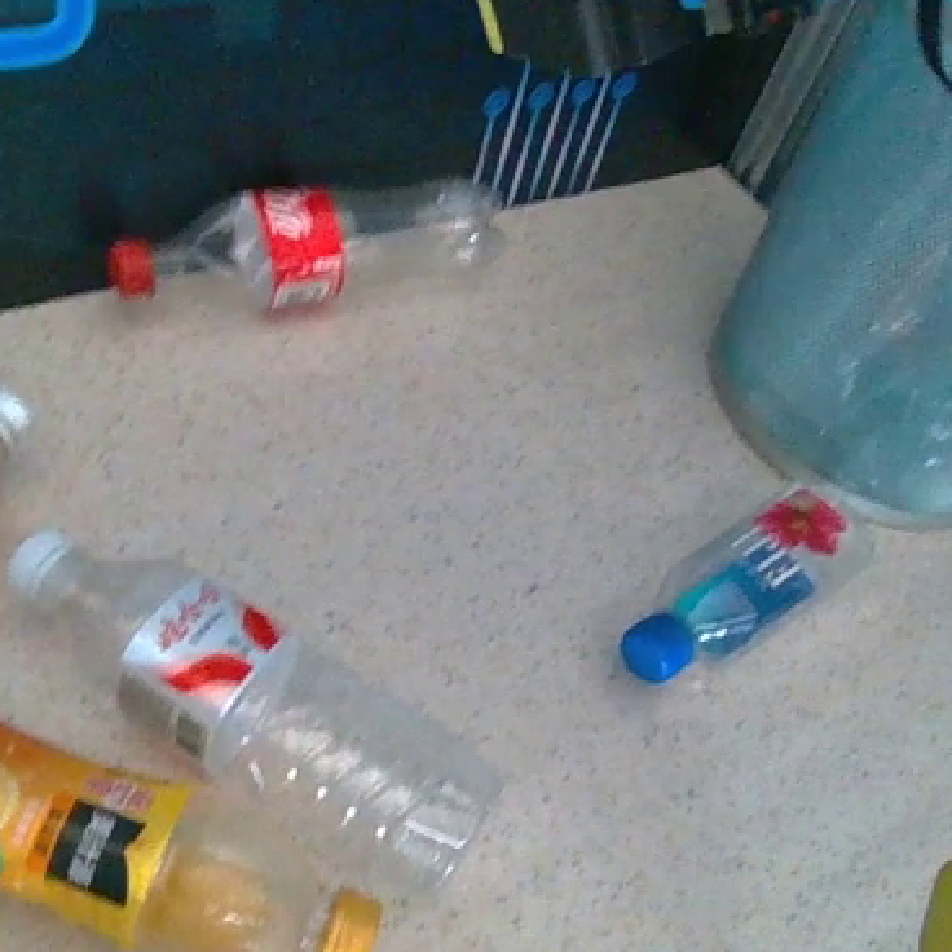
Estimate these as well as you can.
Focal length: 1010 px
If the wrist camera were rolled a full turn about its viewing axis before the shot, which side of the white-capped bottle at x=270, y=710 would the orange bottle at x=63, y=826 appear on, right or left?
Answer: Left
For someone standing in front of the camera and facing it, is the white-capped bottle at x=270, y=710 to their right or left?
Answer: Right
